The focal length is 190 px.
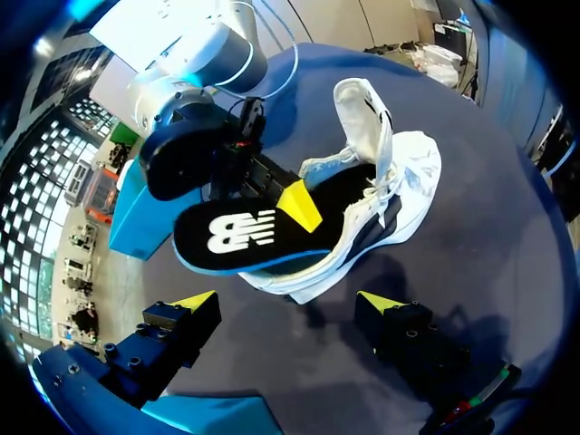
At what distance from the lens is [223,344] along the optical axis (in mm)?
263

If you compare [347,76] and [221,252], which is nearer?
[221,252]

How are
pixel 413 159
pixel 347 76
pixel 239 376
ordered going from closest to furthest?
pixel 413 159, pixel 239 376, pixel 347 76

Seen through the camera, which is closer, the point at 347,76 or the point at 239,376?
the point at 239,376

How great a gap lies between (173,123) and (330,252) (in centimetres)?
17.4

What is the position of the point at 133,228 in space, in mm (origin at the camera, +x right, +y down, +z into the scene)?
(-381, 17, 360)

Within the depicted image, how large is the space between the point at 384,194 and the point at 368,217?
25 millimetres

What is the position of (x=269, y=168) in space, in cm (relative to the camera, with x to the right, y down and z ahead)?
(-1.5, -4.4, 15.2)

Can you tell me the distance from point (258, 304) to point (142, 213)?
32.9 centimetres

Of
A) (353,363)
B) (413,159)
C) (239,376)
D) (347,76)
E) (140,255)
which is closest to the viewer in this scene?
(413,159)

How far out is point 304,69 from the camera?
473 millimetres

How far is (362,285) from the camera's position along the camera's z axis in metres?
0.21

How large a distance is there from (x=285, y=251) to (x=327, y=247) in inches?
1.50

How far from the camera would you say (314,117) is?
35.8cm

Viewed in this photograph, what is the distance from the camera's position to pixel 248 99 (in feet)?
0.42

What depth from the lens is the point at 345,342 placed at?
0.639ft

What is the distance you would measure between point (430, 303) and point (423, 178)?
14.5 centimetres

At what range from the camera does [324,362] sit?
0.19 metres

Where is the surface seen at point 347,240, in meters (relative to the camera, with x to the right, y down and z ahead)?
(0.048, 0.015, 0.149)

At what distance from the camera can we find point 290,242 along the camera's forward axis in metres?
0.14

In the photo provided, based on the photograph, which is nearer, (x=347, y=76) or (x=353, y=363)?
(x=353, y=363)

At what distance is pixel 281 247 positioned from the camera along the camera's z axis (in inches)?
5.31

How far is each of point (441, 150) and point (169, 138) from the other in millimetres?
352
